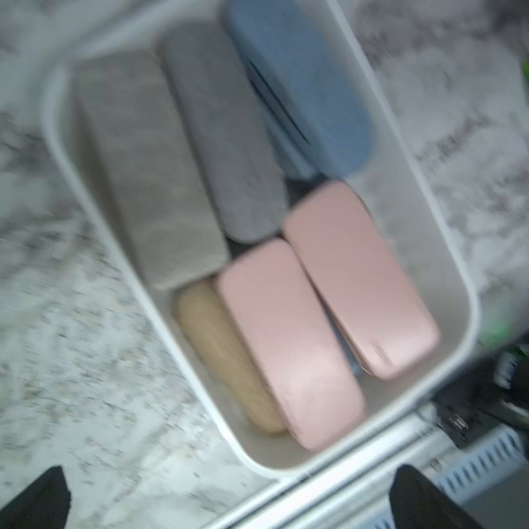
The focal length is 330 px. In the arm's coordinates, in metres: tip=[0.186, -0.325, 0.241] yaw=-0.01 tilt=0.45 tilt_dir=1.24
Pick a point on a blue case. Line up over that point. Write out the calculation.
Blue case: at (301, 82)
Going straight down, the gripper lands at: (189, 355)
Gap right in the picture ≈ 0.087 m
Gap up in the picture ≈ 0.198 m
Picture right, in the arm's axes = (cos(yaw), sin(yaw)) = (cos(-0.01), sin(-0.01)) = (1.000, -0.010)
Picture up, in the arm's axes = (-sin(yaw), cos(yaw)) = (0.010, 1.000)
Move = gap right · picture right + gap up · picture up = 0.087 · (1.000, -0.010) + 0.198 · (0.010, 1.000) = (0.089, 0.197) m
Goal = tip + move = (0.186, -0.325) + (0.089, 0.197) = (0.275, -0.128) m
Length of the move = √(0.089² + 0.197²) = 0.216 m
Already lined up (within 0.02 m)? 0.216 ≥ 0.02, so no
